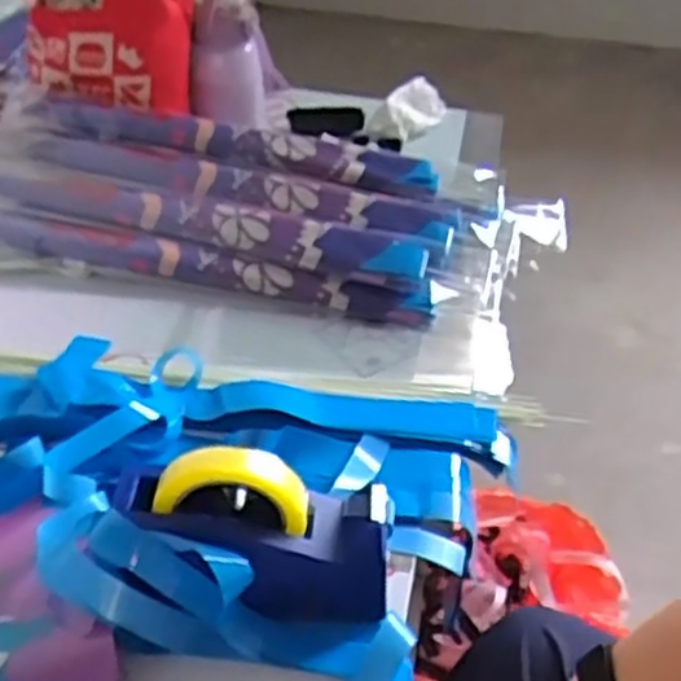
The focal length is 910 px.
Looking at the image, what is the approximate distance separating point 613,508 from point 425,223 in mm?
684

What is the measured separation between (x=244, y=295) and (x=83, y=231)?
8.14 inches

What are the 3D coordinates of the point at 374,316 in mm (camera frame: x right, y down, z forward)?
(37, -26, 981)

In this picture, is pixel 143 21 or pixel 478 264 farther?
pixel 143 21

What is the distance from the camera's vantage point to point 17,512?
738 mm

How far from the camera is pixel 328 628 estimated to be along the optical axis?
680mm

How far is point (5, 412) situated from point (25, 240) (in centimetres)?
29.0

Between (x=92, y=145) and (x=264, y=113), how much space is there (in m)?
0.317

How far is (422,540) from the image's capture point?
0.765m

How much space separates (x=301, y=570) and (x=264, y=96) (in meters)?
0.869

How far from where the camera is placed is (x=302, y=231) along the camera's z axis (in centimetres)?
102.4

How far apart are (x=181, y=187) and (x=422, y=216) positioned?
0.941ft

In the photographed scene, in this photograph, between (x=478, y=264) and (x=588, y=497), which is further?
(x=588, y=497)

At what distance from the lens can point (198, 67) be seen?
1.272 meters

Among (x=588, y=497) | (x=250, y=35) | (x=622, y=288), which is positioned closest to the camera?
(x=250, y=35)

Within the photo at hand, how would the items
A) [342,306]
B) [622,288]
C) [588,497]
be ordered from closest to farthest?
[342,306] → [588,497] → [622,288]

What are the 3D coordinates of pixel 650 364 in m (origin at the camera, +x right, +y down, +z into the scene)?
(0.604, 0.047, 1.752)

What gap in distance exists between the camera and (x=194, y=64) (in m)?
1.264

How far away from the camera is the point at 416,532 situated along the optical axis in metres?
0.766

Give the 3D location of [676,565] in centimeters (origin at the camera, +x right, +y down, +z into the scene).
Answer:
(53.3, 35.7, 143.6)

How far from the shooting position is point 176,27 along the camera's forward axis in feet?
3.929

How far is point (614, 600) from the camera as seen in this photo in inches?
43.88

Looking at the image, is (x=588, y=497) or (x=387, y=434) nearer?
(x=387, y=434)
